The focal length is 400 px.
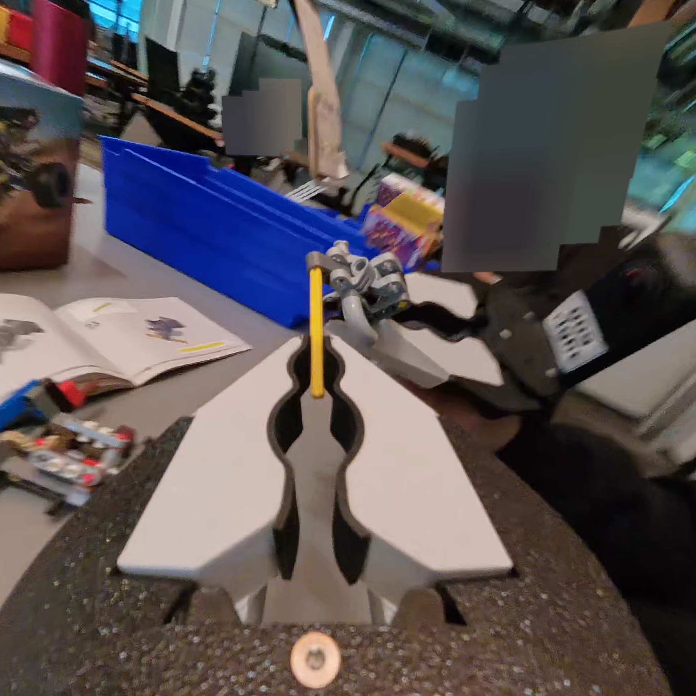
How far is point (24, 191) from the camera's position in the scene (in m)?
0.308

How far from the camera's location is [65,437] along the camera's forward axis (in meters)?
0.193

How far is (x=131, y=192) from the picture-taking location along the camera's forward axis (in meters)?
0.456

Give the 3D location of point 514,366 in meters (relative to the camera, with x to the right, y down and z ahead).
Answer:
(0.091, 0.012, 0.232)

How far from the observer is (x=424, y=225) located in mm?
759

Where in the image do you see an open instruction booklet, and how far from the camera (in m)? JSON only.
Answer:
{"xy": [10, 344], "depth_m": 0.225}

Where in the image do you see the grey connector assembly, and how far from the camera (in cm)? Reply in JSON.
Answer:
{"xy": [358, 274], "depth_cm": 16.4}

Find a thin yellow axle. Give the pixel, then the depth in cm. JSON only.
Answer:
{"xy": [315, 324], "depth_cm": 14.3}

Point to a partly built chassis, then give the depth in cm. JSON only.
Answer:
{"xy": [46, 449], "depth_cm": 17.9}

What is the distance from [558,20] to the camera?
14.994 feet

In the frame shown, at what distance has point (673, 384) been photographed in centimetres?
353.5

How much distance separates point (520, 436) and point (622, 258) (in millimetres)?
143

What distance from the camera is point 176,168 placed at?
0.578 m

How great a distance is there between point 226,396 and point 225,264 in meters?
0.388

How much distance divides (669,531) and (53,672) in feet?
1.290

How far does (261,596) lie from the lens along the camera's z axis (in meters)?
0.171

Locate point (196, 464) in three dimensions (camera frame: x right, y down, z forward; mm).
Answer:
(-32, 25, 79)
